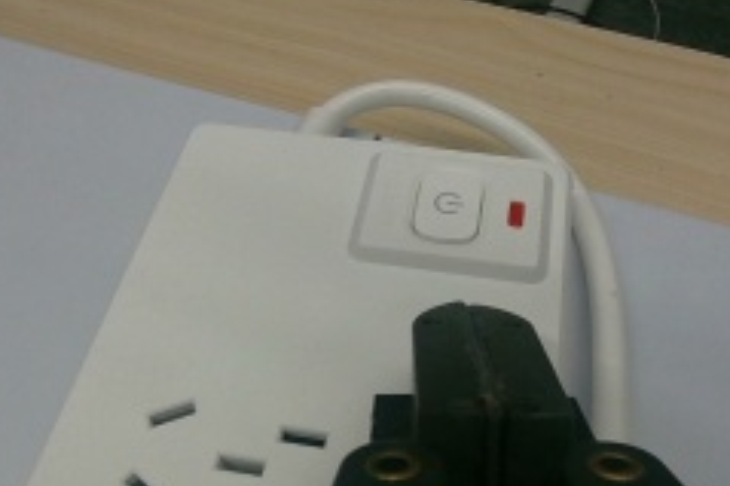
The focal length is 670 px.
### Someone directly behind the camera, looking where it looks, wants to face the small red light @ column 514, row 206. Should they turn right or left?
Right.

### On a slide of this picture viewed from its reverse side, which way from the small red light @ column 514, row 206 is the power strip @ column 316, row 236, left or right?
Right.

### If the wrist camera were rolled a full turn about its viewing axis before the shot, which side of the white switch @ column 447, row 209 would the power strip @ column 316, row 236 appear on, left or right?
Left.

